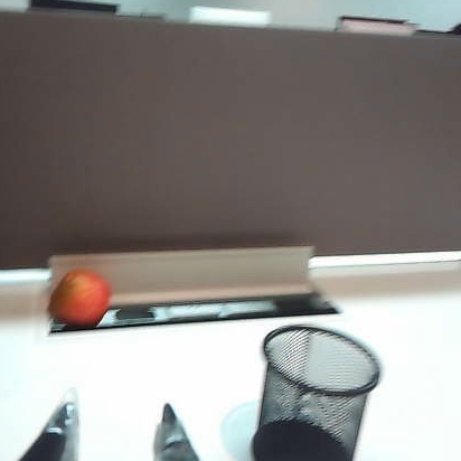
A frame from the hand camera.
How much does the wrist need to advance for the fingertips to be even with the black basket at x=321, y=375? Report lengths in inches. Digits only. 10.0
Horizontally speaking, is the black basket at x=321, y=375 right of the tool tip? yes
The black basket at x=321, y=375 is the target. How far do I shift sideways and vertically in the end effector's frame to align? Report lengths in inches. 5.5 to the right / 9.8 down
